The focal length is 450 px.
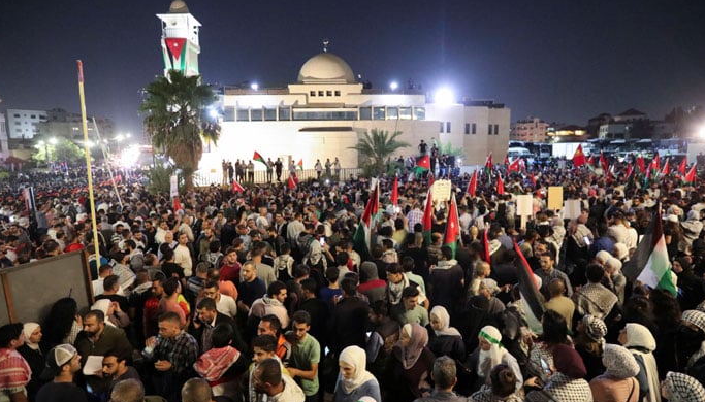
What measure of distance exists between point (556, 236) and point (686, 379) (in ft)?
19.8

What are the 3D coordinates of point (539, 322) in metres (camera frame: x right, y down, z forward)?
(2.10, 1.36, 5.06)

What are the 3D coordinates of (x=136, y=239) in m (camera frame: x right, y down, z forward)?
(-4.38, 0.79, 9.10)

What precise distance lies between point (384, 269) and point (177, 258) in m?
3.67

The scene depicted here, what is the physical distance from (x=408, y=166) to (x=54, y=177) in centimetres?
2989

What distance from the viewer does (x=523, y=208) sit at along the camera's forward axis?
403 inches

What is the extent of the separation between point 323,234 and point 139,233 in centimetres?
383

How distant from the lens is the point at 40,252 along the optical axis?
8279 millimetres

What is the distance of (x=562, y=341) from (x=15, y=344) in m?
5.10

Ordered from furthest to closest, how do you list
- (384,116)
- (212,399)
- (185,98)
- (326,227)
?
1. (384,116)
2. (185,98)
3. (326,227)
4. (212,399)

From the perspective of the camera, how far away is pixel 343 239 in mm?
8248

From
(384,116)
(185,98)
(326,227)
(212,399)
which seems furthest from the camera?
(384,116)

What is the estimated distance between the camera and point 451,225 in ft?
26.3

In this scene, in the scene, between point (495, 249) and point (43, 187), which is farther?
point (43, 187)

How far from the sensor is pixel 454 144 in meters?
47.2

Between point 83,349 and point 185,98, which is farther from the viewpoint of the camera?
point 185,98

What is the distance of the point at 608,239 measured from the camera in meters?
8.12

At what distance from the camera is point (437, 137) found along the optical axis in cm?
4303

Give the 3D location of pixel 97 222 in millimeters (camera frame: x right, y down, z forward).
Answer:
(-6714, 556, 11798)

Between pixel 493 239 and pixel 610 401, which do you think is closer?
pixel 610 401

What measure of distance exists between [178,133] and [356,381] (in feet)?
76.9

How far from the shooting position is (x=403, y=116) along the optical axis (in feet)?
144

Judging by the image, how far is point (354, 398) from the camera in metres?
3.61
